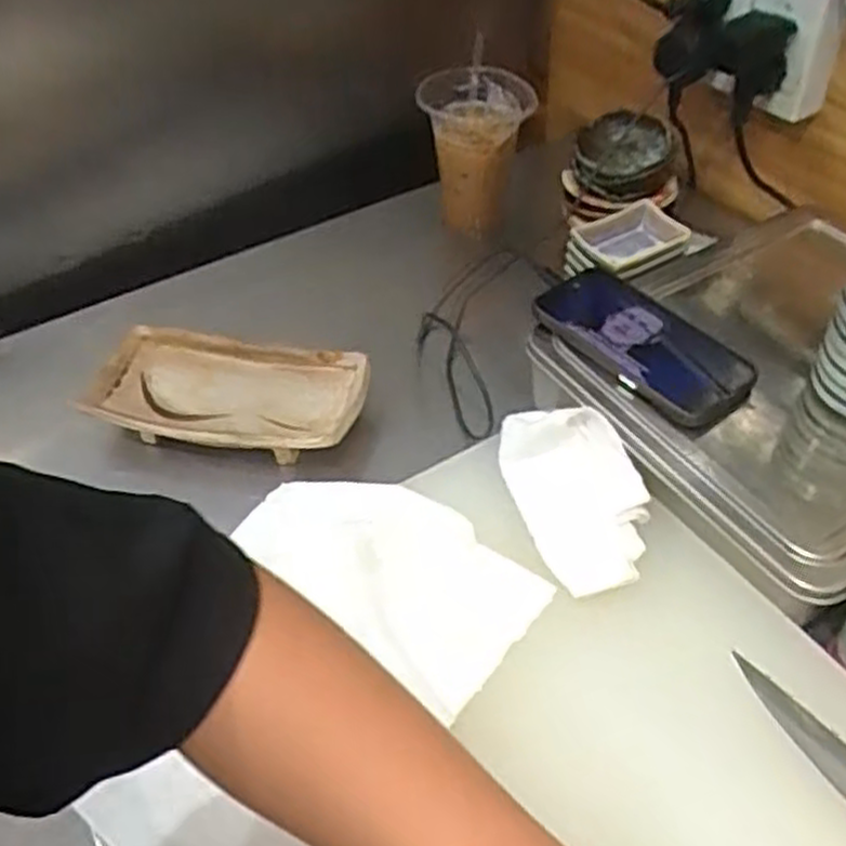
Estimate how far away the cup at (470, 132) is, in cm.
87.0
